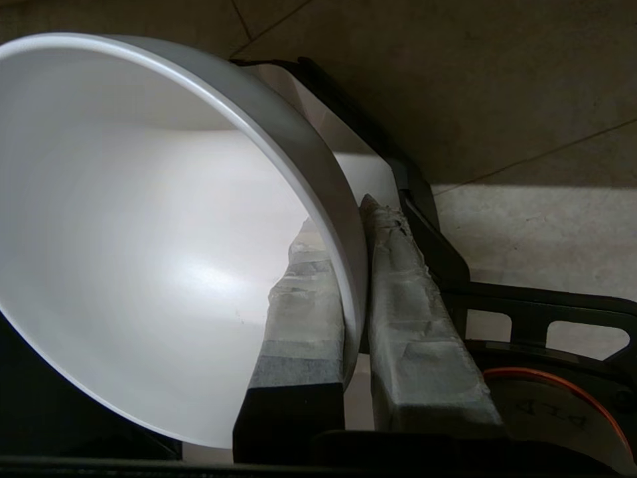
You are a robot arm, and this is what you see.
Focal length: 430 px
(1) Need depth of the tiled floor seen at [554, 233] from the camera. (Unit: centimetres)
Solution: approximately 59.4cm
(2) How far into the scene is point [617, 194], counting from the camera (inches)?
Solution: approximately 21.6in
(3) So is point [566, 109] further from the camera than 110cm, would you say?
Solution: no
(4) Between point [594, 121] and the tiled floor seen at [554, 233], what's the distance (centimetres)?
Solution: approximately 15.4cm
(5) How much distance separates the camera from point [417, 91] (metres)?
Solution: approximately 0.600m
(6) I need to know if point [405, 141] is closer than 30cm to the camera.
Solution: no
